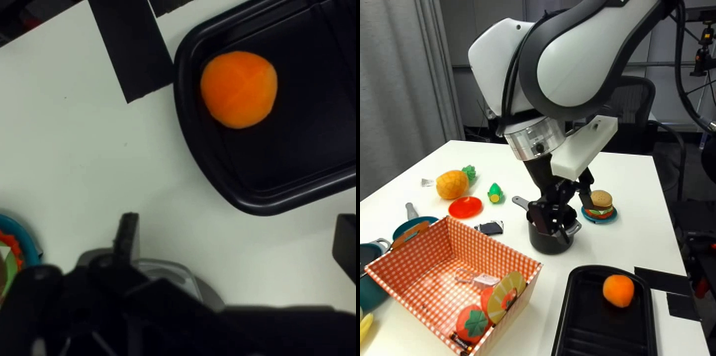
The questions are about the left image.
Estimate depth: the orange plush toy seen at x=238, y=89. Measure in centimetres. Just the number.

25.5

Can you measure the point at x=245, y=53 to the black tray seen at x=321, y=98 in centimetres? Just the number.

7.3

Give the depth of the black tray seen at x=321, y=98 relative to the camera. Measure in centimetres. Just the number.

28.5

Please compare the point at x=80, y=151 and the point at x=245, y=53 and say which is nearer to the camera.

point at x=245, y=53

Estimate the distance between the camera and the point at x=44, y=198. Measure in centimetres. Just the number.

33.2

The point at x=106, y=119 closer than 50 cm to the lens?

Yes.

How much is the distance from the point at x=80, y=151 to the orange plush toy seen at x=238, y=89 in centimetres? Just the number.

15.3

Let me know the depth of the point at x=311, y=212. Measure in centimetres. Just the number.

29.0

